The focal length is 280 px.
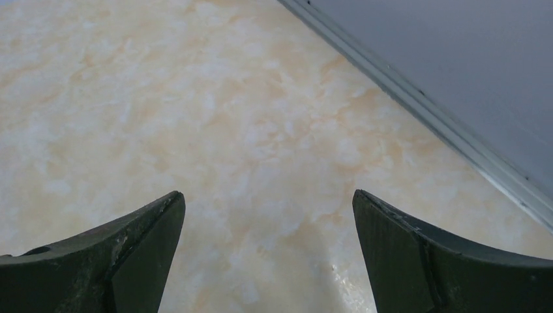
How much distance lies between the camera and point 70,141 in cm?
26.1

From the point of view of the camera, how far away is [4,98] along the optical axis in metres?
0.29

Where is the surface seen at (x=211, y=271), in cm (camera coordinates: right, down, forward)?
(-4.8, 8.4, 20.8)

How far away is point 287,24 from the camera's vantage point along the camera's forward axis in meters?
0.32

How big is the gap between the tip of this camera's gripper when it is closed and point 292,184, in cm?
8.8

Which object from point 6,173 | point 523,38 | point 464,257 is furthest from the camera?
point 6,173

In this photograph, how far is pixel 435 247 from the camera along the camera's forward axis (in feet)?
0.26

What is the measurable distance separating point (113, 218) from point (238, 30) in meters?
0.23

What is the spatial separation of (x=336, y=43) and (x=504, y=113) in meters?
0.17

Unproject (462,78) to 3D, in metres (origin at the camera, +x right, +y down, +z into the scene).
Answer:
(0.171, -0.073, 0.256)

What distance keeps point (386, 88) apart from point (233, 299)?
0.23 m

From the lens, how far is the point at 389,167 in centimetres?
24.0

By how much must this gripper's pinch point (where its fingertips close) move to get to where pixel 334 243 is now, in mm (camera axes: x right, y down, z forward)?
(48, 44, 64)

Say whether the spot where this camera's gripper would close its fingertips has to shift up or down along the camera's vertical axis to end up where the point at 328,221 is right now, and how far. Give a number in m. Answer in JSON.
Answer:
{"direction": "down", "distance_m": 0.029}

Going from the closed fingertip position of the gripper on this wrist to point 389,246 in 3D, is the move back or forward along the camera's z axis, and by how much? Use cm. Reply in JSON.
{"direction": "back", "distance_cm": 4.4}

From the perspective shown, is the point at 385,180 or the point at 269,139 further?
the point at 269,139

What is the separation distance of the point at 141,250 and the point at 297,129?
18.3 cm

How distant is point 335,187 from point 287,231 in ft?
0.18

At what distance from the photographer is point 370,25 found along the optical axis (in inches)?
11.93

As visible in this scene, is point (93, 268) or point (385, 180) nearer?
point (93, 268)

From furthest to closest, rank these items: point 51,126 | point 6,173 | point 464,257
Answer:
1. point 51,126
2. point 6,173
3. point 464,257

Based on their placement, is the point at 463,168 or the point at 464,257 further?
the point at 463,168

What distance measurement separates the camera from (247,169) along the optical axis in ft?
0.80

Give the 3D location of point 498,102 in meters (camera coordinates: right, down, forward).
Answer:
(0.192, -0.049, 0.242)

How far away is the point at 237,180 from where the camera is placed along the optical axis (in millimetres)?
239

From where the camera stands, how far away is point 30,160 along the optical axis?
25.4 centimetres

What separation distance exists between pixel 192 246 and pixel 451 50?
0.919ft
